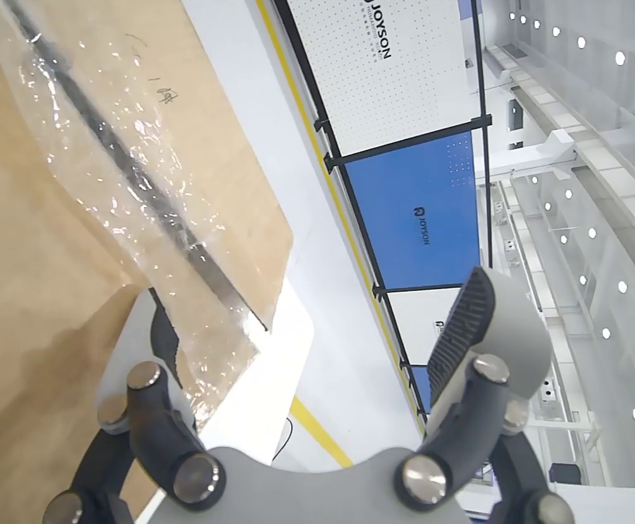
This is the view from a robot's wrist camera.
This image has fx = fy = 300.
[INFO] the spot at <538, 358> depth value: 7.5cm.
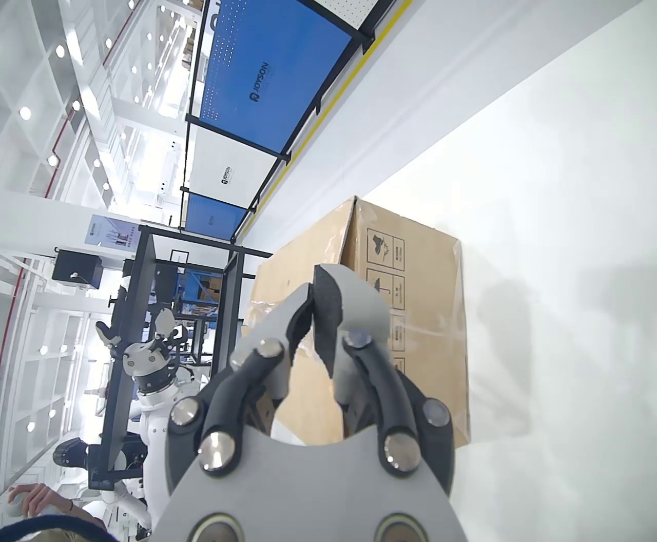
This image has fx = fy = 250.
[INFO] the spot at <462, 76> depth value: 108.2cm.
